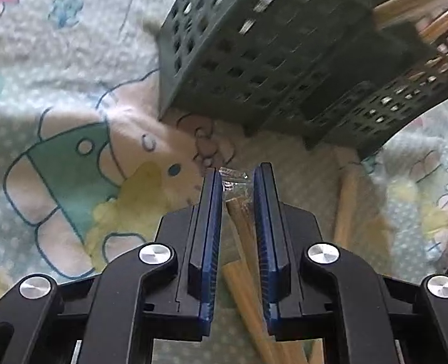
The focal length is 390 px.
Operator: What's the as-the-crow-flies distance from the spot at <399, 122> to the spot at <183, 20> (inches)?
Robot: about 6.6 in
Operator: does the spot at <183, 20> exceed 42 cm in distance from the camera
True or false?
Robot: false
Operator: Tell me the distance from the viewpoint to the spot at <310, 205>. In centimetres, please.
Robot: about 23.1 cm
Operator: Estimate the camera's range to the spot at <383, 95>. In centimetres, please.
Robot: about 22.1 cm
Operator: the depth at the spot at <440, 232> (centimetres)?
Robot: about 28.9 cm
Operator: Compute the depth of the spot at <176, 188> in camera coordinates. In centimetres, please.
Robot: about 18.6 cm
